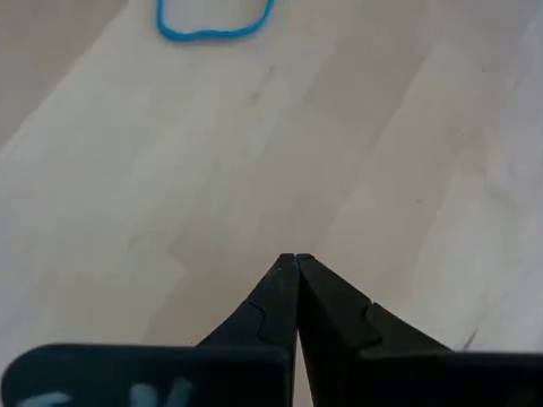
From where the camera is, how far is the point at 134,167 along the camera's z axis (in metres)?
0.159

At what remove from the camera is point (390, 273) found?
7.39 inches

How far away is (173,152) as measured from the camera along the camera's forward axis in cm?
16.5

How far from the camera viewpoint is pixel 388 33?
20.7 cm

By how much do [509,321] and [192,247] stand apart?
0.175m

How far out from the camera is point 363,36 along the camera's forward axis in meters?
0.202

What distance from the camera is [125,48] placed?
165 millimetres

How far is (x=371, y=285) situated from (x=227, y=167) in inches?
3.59

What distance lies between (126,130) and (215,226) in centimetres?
5.9

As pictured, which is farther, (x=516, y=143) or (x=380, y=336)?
(x=516, y=143)

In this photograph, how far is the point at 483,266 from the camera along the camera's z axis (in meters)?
0.204

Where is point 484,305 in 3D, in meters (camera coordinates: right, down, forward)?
(0.114, 0.055, 0.201)

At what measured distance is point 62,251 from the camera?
147 millimetres

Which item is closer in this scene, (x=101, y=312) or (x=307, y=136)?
(x=101, y=312)

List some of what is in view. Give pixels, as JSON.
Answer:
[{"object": "blue band", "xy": [214, 20]}]

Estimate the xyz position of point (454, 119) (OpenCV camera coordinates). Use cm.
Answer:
(10.2, -4.7, 21.2)

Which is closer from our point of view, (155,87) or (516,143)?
(155,87)
